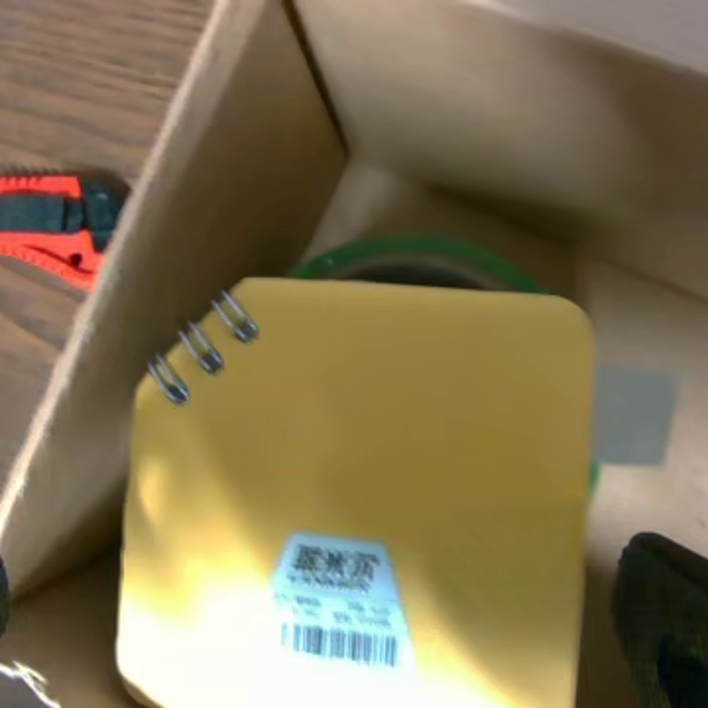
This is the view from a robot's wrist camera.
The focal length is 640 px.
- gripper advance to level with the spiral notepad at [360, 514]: 16 millimeters
